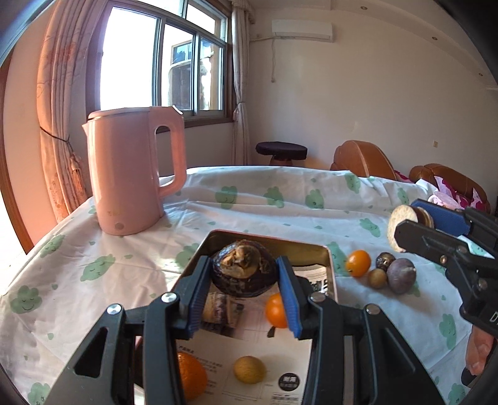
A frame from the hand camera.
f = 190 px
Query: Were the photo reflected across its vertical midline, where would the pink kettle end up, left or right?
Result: right
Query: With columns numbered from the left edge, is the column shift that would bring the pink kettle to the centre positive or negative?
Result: positive
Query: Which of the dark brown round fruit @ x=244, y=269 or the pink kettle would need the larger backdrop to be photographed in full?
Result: the pink kettle
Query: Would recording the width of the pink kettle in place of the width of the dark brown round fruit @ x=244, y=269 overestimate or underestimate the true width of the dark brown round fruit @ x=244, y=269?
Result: overestimate
